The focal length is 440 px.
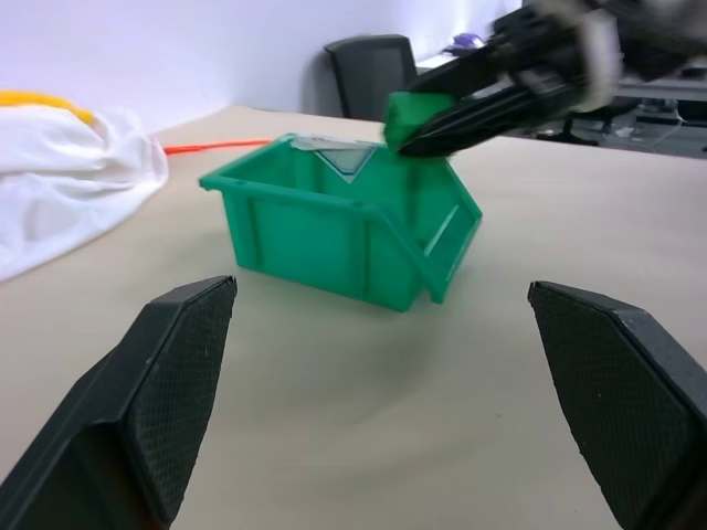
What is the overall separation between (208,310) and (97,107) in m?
0.625

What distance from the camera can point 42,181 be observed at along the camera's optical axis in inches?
14.91

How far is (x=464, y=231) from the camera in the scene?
1.079ft

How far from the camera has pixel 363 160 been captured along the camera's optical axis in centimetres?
35.8

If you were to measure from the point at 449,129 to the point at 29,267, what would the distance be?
1.096 feet

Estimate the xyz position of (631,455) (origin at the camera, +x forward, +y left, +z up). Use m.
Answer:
(0.066, -0.043, -0.029)

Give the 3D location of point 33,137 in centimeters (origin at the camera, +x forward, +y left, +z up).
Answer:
(38.5, 28.7, 11.6)

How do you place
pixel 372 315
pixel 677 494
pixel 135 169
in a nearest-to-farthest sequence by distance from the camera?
pixel 677 494 < pixel 372 315 < pixel 135 169

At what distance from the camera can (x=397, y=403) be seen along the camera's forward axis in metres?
0.229

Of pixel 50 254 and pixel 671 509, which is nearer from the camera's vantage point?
pixel 671 509

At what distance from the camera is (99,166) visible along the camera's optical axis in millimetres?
410

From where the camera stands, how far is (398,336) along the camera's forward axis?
0.908 ft

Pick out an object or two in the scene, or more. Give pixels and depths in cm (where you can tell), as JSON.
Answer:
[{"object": "green block", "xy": [412, 109], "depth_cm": 25.6}, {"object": "bin", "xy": [331, 237]}, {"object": "black chair", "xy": [377, 72]}]

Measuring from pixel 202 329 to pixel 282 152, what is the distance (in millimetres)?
302

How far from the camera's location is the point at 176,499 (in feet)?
0.220

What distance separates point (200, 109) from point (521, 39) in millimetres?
632

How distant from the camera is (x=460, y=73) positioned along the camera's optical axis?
255 mm
